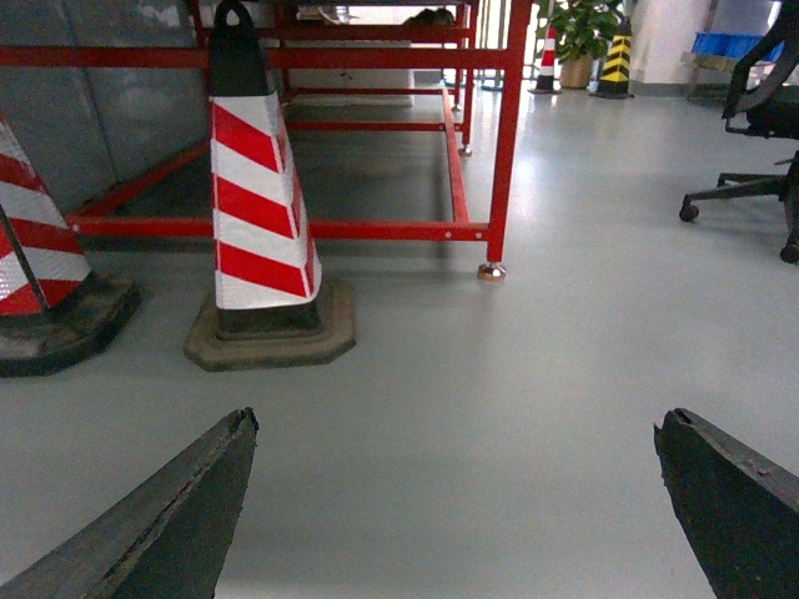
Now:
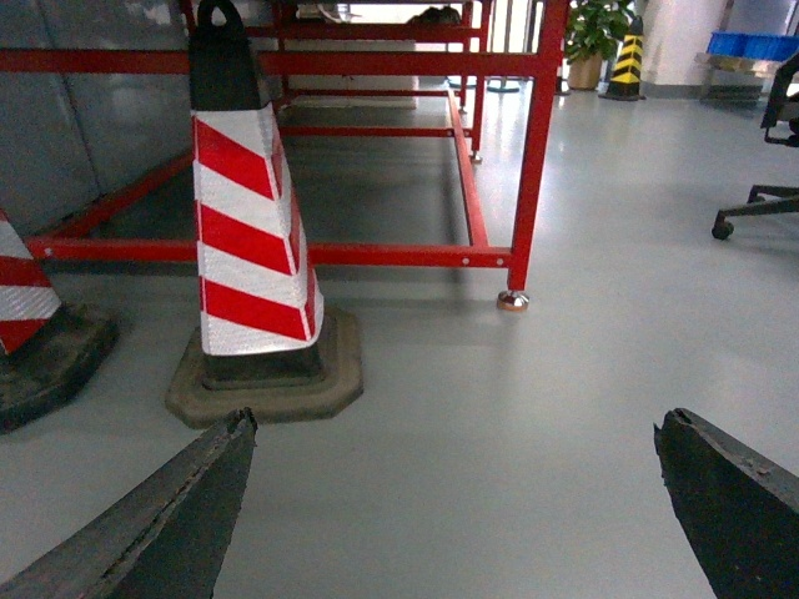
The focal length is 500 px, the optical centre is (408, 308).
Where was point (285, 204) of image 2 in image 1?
[288, 177]
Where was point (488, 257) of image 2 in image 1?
[468, 231]
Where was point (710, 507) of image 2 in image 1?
on the gripper
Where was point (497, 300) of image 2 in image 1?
[478, 271]
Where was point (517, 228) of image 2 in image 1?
[493, 204]
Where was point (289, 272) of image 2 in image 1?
[291, 236]
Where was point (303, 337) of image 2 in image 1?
[304, 294]
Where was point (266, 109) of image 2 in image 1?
[272, 96]
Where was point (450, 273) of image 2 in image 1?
[435, 249]
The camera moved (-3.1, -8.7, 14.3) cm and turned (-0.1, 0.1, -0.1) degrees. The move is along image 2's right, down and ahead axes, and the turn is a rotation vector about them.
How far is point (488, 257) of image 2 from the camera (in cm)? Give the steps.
In image 1: (468, 231)
Lens distortion: small
Without the rotation = (468, 231) rotated by (0.1, -0.1, 0.1) degrees = (467, 230)
Parallax in y = 230 − 257 = -27 px
Pixels from centre = 230 − 308 = -78 px
Depth = (focal length × move down − pixels from centre × move ahead) ÷ parallax = (500 × (-8.7) − (-78) × 14.3) ÷ (-27) = (-4350 − (-1115.4)) ÷ (-27) = -3234.6 ÷ (-27) = 119.8 cm
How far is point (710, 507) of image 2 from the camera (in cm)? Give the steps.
In image 1: it moves with the camera, so can't triangulate
Depth ≈ 8.2 cm
